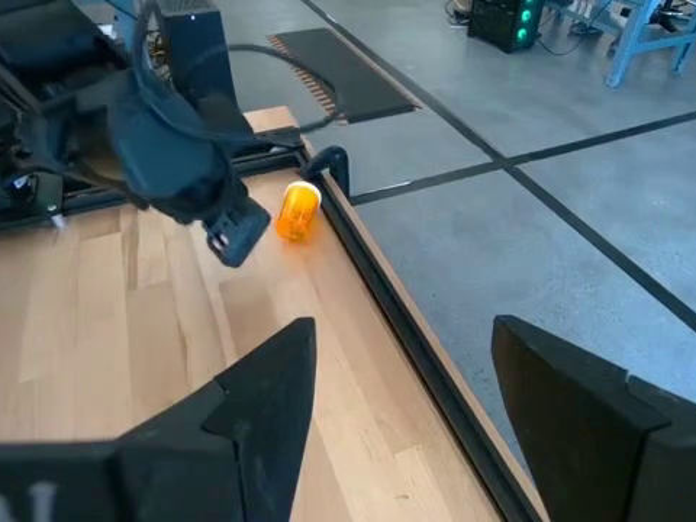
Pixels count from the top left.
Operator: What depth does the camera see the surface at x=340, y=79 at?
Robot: 2.91 m
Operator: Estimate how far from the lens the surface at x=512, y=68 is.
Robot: 3.03 m
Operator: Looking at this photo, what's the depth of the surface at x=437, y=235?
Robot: 1.78 m
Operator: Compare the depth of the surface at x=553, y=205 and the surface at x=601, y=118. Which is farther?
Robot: the surface at x=601, y=118
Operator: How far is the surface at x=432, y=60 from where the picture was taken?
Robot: 3.17 m
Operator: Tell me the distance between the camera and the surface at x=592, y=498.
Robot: 0.07 m
